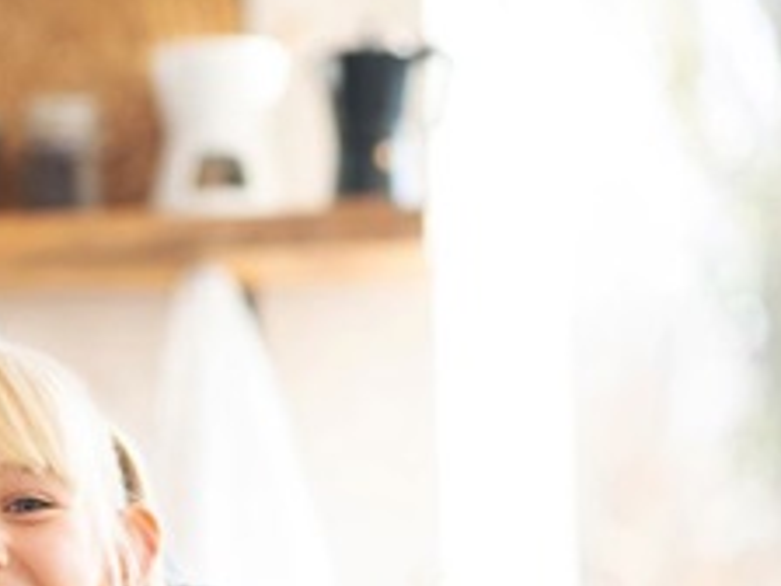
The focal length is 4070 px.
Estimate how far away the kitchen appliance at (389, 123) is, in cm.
313.5
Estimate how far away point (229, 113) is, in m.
3.198
